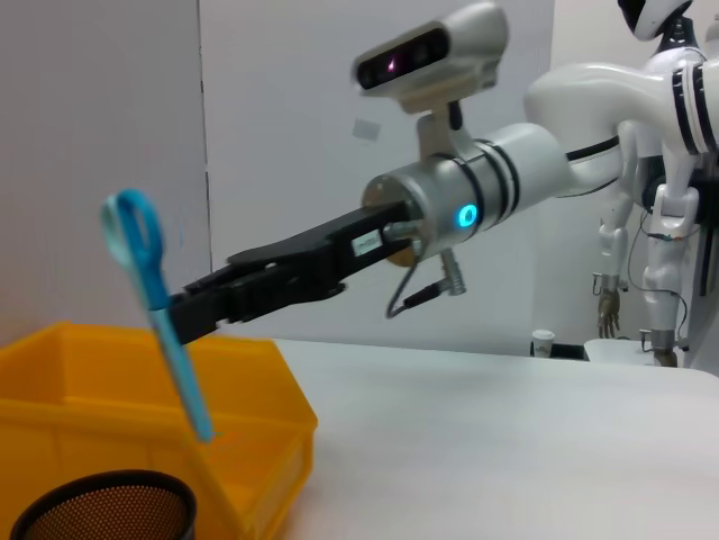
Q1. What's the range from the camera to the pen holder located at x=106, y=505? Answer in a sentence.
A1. In this image, the depth of the pen holder located at x=106, y=505 is roughly 36.1 cm.

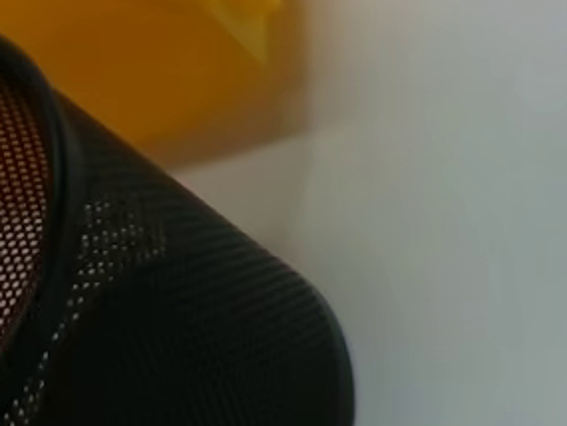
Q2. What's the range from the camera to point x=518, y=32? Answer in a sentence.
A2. In this image, the depth of point x=518, y=32 is roughly 27.6 cm.

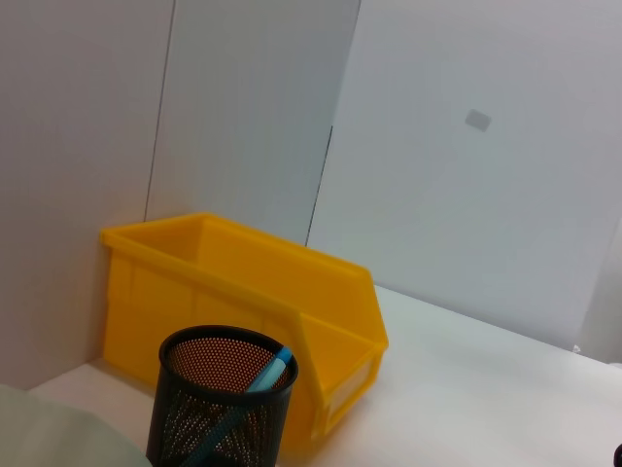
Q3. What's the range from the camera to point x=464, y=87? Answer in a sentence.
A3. In this image, the depth of point x=464, y=87 is roughly 79.6 cm.

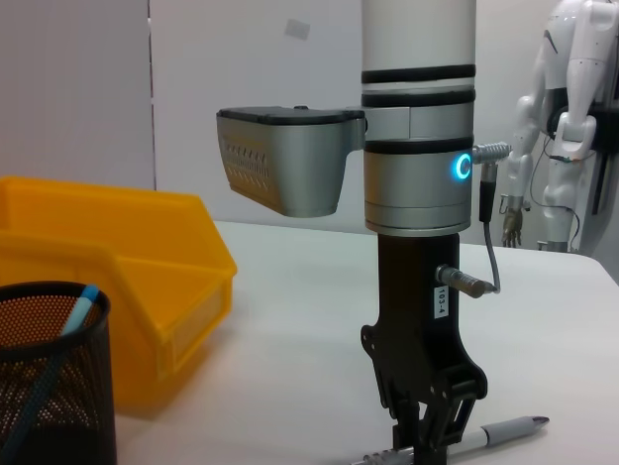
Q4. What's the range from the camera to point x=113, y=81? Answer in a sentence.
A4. In this image, the depth of point x=113, y=81 is roughly 72.8 cm.

